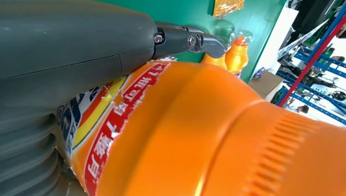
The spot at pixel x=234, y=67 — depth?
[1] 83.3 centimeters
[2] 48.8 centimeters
2
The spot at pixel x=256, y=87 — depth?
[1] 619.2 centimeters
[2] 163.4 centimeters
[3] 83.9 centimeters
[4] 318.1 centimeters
3
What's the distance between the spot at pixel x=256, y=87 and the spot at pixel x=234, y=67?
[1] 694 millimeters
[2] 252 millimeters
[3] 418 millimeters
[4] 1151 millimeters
3
